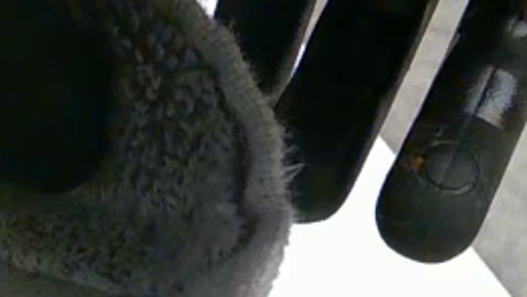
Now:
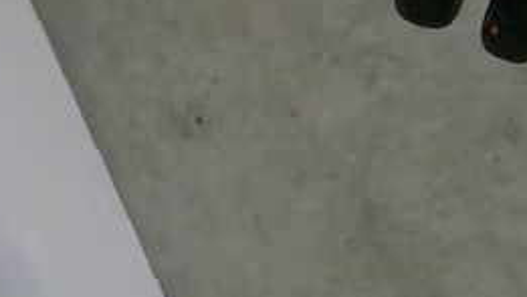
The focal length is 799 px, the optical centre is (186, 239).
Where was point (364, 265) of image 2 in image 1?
out of view
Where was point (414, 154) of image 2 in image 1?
out of view
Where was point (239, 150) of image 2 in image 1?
out of view
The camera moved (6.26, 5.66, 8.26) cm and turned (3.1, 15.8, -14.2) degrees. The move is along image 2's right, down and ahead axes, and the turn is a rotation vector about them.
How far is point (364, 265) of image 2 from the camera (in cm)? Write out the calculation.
Same point in image 1: out of view, so can't triangulate
Estimated depth ≈ 53.8 cm
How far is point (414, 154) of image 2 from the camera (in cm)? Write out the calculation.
Same point in image 1: out of view, so can't triangulate
Estimated depth ≈ 52.2 cm
